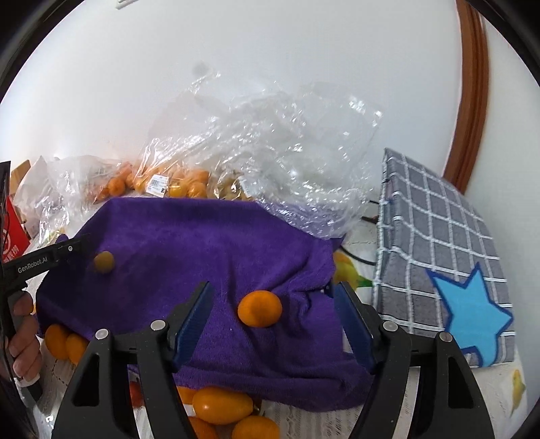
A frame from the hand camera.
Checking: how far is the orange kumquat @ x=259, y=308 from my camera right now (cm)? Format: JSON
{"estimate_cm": 15.4}

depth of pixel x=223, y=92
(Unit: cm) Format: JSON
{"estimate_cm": 32.6}

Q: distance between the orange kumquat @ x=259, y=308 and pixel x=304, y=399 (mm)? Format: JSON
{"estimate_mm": 79}

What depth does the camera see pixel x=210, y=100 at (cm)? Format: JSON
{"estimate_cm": 26.2}

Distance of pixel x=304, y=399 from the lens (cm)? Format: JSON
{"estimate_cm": 10.0}

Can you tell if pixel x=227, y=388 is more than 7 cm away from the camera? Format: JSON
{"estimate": true}

